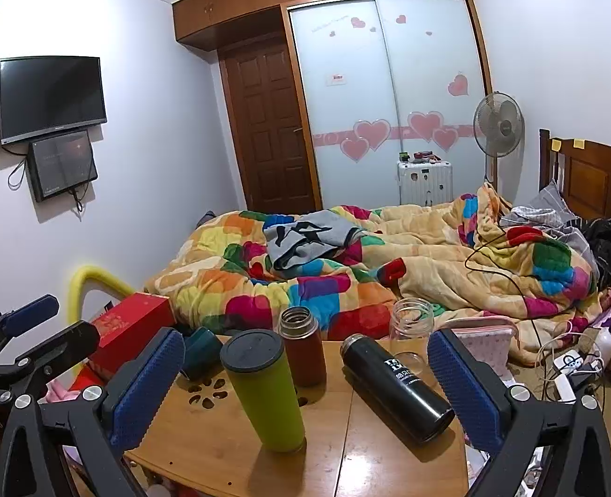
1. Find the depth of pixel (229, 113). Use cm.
~283 cm
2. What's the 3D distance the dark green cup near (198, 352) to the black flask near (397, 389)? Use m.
~0.33 m
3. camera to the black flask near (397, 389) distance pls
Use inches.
~13 in
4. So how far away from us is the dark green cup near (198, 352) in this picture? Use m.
~0.46 m
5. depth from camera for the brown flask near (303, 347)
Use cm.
~40 cm
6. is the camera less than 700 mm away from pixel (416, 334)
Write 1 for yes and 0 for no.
1
